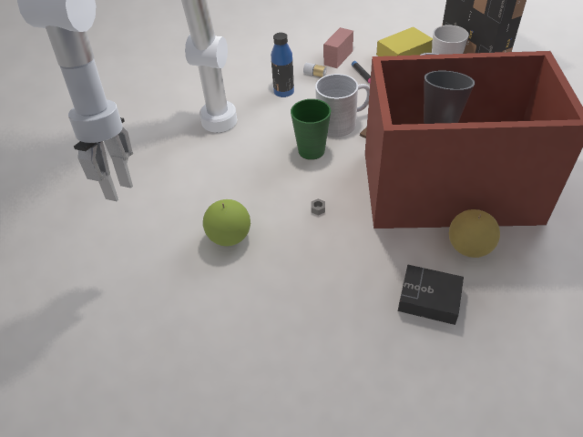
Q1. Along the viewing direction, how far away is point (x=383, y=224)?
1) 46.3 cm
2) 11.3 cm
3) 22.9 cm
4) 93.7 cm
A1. 4

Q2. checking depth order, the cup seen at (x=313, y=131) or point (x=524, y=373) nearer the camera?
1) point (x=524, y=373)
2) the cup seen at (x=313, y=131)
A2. 1

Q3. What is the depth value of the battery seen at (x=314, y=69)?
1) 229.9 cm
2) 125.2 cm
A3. 2

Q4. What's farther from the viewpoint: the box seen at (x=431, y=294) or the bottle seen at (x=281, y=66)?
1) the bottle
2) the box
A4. 1

